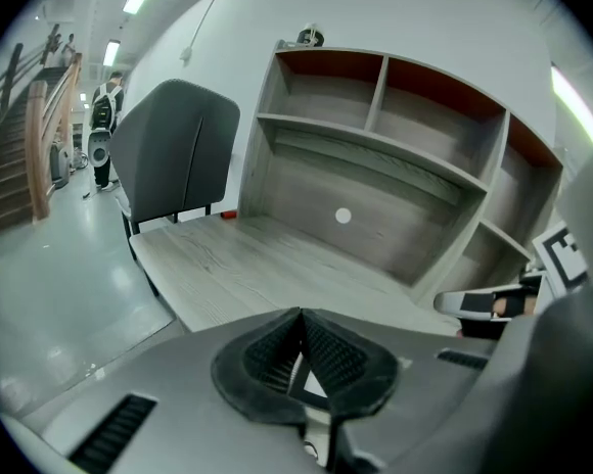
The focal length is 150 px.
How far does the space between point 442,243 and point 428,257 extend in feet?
0.204

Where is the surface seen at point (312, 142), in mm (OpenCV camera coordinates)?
(49, -295, 433)

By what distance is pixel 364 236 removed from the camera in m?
0.471

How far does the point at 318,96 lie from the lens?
0.382 metres

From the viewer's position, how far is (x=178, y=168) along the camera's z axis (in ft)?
1.212

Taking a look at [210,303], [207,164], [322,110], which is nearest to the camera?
[210,303]

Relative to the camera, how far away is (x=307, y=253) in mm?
438

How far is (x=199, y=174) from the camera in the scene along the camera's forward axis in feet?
1.494

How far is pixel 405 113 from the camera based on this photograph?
30.2cm

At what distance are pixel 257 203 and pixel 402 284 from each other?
1.869ft

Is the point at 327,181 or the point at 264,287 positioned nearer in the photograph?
the point at 264,287

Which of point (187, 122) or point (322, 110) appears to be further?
point (322, 110)

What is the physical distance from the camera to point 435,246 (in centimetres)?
36.6

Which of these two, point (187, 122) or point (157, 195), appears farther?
point (157, 195)

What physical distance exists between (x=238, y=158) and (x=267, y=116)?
0.302 metres

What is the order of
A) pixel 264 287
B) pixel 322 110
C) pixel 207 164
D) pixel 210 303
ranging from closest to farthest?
1. pixel 210 303
2. pixel 264 287
3. pixel 322 110
4. pixel 207 164

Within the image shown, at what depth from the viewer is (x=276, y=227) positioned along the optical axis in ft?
1.746

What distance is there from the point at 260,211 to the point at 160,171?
0.369m

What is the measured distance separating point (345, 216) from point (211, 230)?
1.333 ft

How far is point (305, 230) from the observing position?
558mm

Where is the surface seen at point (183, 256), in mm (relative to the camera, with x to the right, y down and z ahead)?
(-239, 43, 285)

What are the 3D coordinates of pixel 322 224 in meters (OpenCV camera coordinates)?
(0.089, -0.044, 0.523)

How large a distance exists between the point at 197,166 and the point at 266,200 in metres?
0.276
